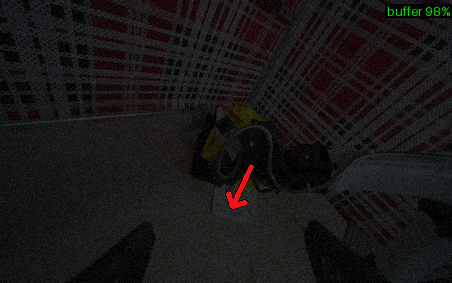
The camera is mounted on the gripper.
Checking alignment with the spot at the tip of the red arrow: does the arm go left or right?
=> right
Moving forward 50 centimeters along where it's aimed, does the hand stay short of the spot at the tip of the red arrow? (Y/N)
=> N
